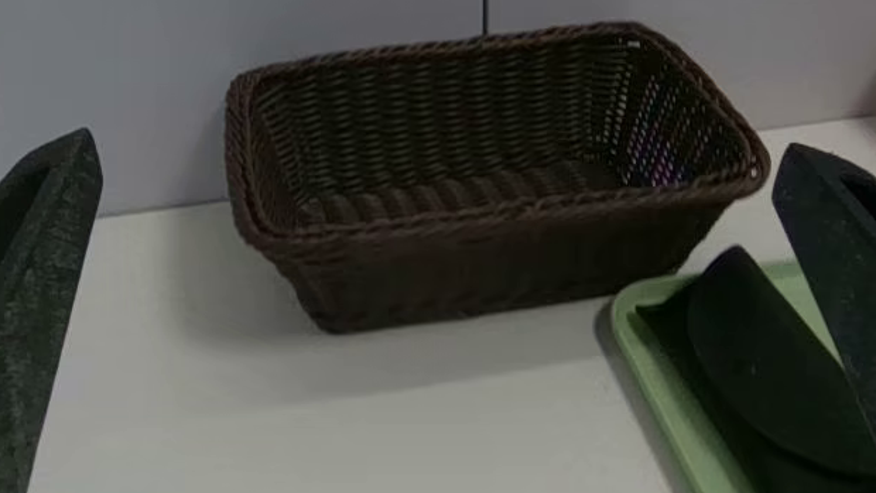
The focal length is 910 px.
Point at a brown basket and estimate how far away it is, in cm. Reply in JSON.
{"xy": [507, 170], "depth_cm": 66.1}
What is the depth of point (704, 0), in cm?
63.5
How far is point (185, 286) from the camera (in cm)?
59.8
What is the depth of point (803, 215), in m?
0.111
